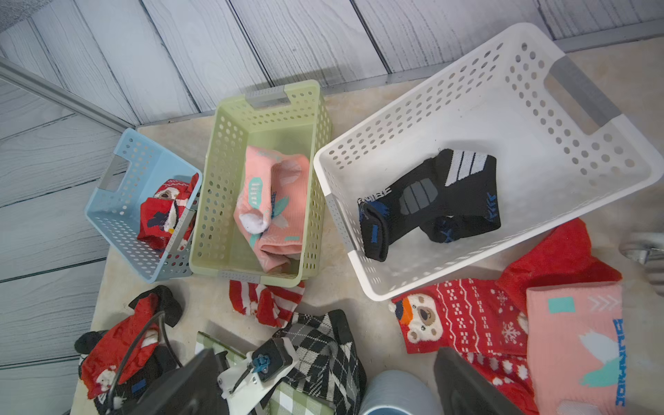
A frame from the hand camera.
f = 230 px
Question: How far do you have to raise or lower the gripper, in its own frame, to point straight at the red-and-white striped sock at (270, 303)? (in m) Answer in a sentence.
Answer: Move the gripper 0.183 m down.

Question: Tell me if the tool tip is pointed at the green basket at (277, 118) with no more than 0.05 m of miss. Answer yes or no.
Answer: no

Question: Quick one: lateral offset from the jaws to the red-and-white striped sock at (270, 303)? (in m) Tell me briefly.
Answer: 0.091 m to the left, more or less.

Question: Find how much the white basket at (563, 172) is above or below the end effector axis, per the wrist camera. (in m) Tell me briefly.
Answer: Should be 0.009 m up.

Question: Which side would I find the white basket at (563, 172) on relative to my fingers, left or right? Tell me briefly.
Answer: Right for the white basket at (563, 172).

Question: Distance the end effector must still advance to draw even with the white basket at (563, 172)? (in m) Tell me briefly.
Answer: 0.227 m.

